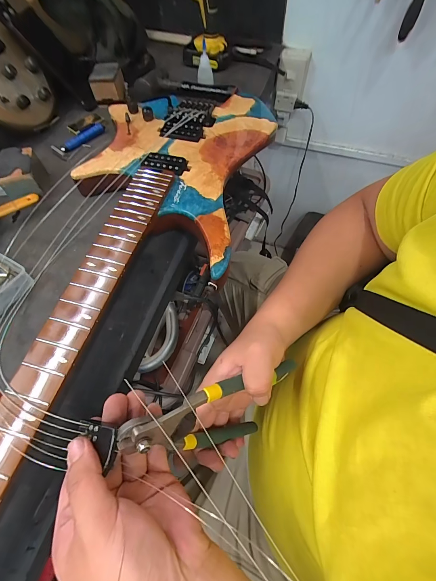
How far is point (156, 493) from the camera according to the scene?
22.9cm

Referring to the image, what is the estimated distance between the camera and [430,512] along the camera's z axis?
0.512 ft

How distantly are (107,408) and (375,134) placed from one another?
95.4 cm

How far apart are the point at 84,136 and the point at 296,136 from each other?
0.632m

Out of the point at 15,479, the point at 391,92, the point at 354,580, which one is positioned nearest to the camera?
the point at 354,580

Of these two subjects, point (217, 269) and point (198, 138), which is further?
point (198, 138)

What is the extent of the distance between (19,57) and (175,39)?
0.422 metres

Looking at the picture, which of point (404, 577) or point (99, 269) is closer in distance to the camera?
point (404, 577)

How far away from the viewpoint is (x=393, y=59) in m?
0.627

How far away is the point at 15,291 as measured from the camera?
0.355 meters

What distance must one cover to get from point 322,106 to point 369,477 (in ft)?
2.831

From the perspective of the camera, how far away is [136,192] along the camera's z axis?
15.43 inches

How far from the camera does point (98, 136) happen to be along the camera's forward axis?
1.787 ft

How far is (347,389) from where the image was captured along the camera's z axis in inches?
10.03

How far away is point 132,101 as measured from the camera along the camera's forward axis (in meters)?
0.586

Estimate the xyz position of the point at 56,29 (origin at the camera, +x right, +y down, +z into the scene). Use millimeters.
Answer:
(-354, -573, 614)

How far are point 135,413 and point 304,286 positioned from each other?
0.233m

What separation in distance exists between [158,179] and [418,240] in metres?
0.328

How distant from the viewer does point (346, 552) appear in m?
0.192

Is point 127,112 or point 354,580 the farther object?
point 127,112

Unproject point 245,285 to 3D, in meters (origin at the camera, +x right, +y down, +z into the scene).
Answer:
(0.060, -0.011, 0.606)

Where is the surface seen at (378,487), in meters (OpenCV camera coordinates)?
(0.108, 0.132, 0.188)

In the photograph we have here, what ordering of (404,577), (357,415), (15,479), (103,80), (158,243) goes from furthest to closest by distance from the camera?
(103,80)
(158,243)
(15,479)
(357,415)
(404,577)
